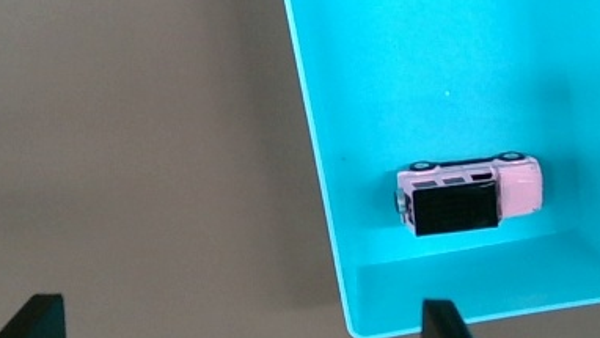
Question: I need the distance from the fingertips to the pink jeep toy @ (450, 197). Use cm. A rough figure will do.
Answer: 36 cm in a straight line.

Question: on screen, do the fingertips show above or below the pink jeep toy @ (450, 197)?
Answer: The fingertips appear below the pink jeep toy @ (450, 197) in the frame.

